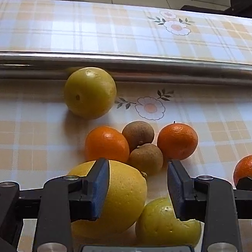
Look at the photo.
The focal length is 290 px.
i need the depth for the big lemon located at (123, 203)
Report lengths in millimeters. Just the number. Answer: 182
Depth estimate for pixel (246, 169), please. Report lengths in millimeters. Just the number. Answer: 213
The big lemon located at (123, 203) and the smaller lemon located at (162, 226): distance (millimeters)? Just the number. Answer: 32
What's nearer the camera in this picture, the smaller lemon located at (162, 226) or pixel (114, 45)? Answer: smaller lemon located at (162, 226)
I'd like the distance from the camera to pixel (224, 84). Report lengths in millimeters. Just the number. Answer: 328
